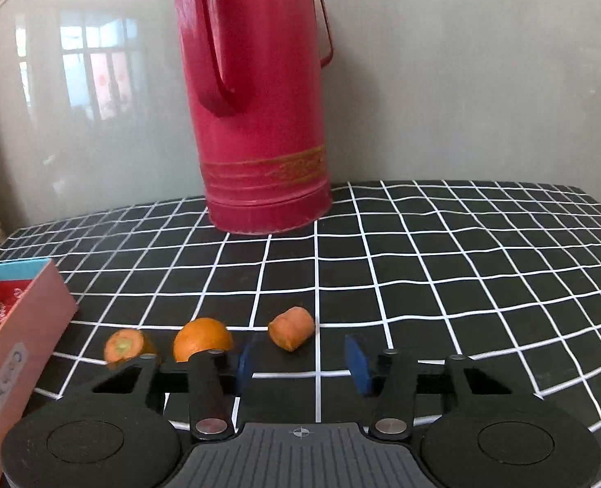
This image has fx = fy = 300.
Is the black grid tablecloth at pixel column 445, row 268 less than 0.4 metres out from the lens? yep
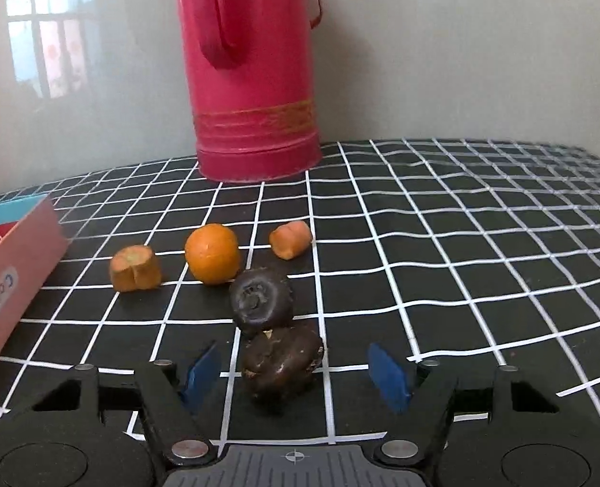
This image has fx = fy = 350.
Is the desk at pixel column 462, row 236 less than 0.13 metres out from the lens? nope
